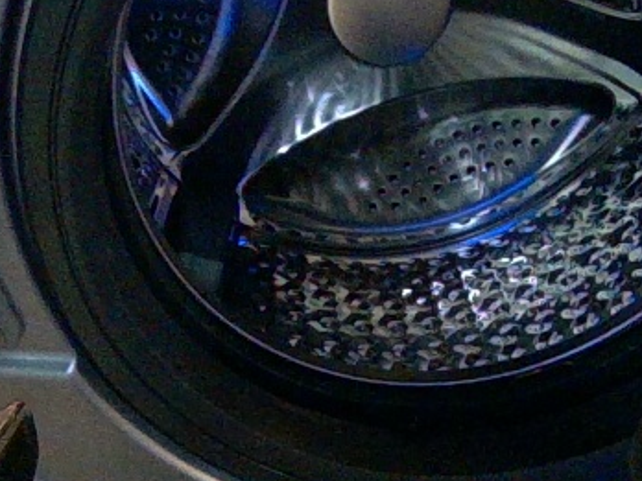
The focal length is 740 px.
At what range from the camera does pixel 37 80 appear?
0.821ft

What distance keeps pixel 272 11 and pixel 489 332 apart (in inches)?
13.42

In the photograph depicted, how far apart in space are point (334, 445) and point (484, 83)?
1.520 ft

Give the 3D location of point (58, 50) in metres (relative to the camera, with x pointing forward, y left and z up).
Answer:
(0.247, 0.089, 0.064)

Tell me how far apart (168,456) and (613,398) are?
23.3cm

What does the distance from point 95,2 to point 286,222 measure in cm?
49.8

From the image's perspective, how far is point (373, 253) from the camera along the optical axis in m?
0.737

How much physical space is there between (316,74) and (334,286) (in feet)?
0.658

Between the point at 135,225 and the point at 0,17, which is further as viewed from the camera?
the point at 135,225

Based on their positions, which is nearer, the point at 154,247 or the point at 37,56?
the point at 37,56

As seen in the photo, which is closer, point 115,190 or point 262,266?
point 115,190

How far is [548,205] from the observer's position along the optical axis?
2.424 ft

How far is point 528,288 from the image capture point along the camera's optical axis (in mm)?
675

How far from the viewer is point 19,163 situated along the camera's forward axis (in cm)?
26.3

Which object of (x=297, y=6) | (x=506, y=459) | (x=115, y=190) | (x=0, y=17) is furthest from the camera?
(x=297, y=6)

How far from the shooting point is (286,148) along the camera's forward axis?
73.2cm

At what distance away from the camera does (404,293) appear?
691 mm

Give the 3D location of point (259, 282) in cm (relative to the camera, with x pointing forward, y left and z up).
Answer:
(67.6, 5.7, -4.0)

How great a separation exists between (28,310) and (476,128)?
54.1 centimetres

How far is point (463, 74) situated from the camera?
72.4 centimetres

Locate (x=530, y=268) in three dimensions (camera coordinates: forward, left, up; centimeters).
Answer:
(69.7, -19.2, -2.7)

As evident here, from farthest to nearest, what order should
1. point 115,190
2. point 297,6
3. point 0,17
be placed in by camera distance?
point 297,6 > point 115,190 > point 0,17

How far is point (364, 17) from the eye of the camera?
0.668 meters
